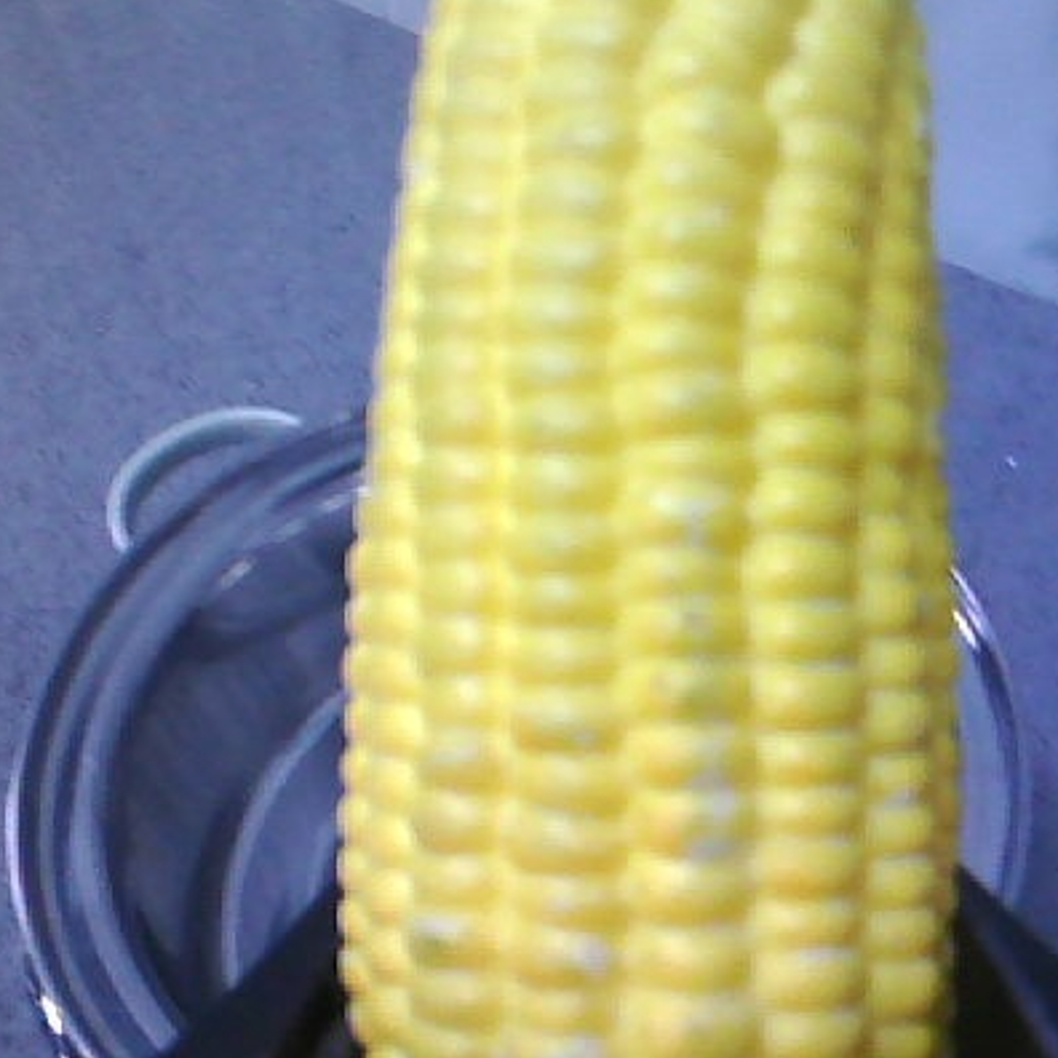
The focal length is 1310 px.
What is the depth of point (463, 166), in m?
0.089
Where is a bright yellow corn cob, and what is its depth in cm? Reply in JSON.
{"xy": [647, 805], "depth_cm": 8.0}
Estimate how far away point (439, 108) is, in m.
0.092
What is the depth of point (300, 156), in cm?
70.2
